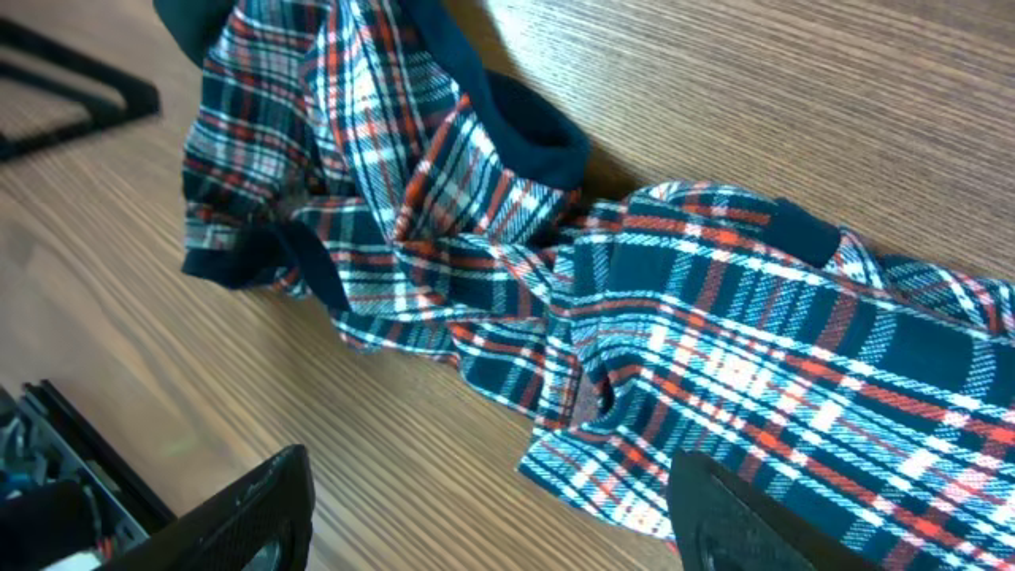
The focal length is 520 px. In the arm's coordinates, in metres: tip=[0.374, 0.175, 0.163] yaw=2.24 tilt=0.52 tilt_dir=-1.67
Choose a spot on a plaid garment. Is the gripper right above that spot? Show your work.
Plaid garment: pixel (582, 332)
Spot straight below the gripper: (624, 346)
Offset right in the picture ≈ -0.019 m
Offset up in the picture ≈ 0.005 m
Picture right, in the arm's axes = (cos(yaw), sin(yaw)) = (cos(2.24), sin(2.24)) = (-0.620, 0.784)
Picture up, in the arm's axes = (-sin(yaw), cos(yaw)) = (-0.784, -0.620)
Move = offset right * picture right + offset up * picture up = -0.019 * (-0.620, 0.784) + 0.005 * (-0.784, -0.620) = (0.008, -0.018) m
New position = tip + move = (0.374, 0.175) + (0.008, -0.018) = (0.382, 0.157) m
Distance to move = sqrt(0.008^2 + (-0.018)^2) = 0.01970 m
Lined up (within 0.02 m)? 0.01970 < 0.02, so yes
